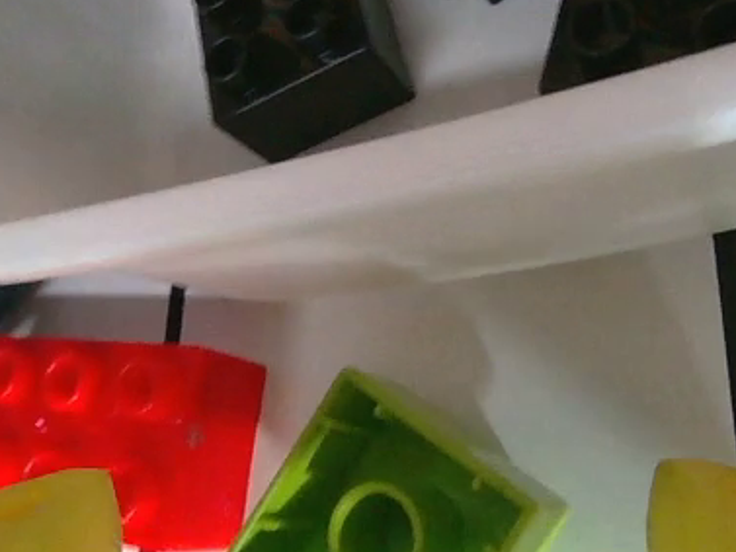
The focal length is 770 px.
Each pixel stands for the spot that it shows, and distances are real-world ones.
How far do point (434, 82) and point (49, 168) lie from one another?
6.8 cm

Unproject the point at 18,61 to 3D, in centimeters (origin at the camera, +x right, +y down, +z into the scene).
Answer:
(-6.2, -3.8, 13.3)

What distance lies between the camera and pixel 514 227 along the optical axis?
93 millimetres

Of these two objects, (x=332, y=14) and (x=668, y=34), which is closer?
(x=668, y=34)

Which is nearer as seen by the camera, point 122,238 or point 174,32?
point 122,238

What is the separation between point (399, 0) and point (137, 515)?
100mm

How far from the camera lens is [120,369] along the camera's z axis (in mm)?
127

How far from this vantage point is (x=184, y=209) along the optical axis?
0.231 ft

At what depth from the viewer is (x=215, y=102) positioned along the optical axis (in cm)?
13.1

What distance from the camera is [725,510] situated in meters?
0.077

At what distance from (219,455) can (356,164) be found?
0.077m

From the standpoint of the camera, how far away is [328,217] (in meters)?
0.067

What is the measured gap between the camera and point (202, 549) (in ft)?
0.411

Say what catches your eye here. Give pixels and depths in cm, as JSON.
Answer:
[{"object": "loose red brick", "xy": [81, 435], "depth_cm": 12.8}]

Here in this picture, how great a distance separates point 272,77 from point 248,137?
0.54 inches

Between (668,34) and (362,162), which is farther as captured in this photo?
(668,34)

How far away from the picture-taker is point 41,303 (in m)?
0.167

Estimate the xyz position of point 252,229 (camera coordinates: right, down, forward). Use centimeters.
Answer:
(-1.0, -0.4, 6.9)
